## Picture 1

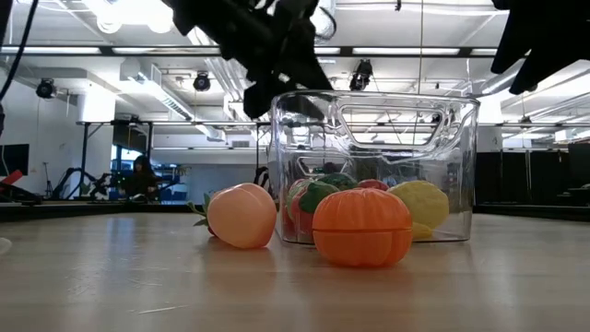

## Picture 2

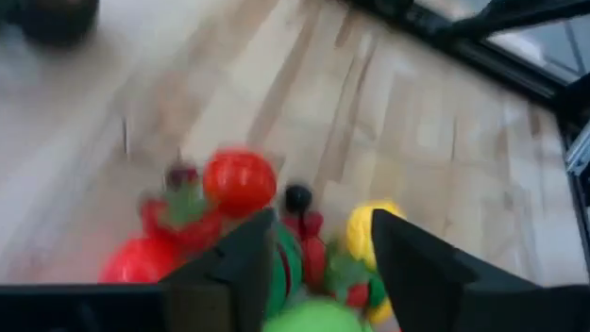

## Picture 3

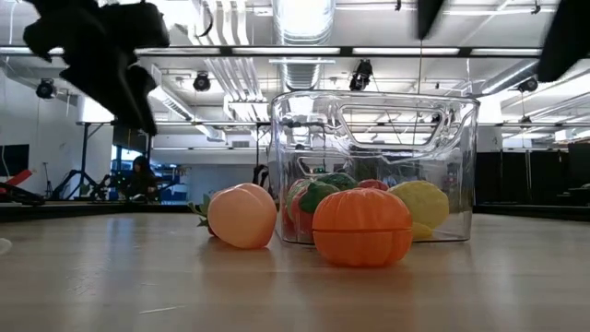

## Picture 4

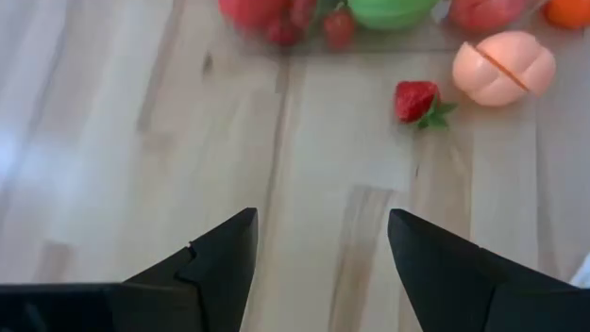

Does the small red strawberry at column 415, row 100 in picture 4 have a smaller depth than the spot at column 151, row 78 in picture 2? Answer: Yep
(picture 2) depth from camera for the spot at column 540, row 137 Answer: 43.4 cm
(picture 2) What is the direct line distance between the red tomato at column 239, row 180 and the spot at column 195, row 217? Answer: 3.7 cm
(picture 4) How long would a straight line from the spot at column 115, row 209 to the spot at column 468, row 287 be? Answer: 24.4 cm
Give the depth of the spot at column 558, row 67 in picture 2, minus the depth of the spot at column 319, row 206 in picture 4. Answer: 27.2 cm
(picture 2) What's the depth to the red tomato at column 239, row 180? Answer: 20.9 cm
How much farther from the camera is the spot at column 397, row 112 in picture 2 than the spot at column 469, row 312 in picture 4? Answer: 30.6 cm
